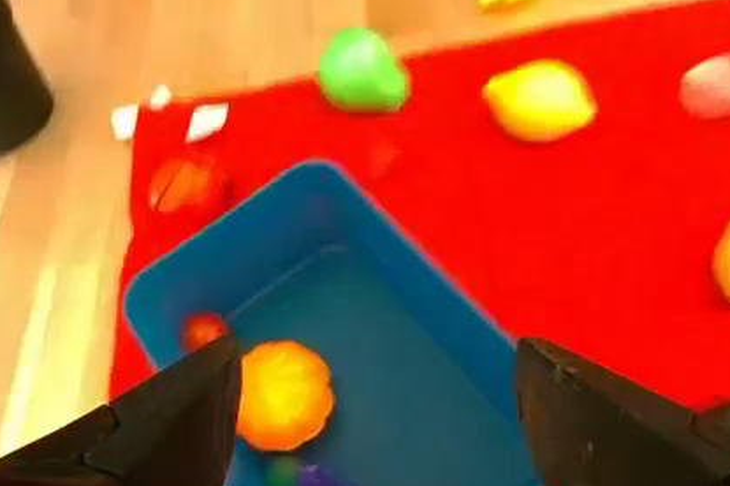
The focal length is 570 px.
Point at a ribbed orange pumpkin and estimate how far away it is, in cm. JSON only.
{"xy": [287, 375], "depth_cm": 26.1}
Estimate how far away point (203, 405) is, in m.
0.082
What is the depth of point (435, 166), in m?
0.349
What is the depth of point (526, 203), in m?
0.322
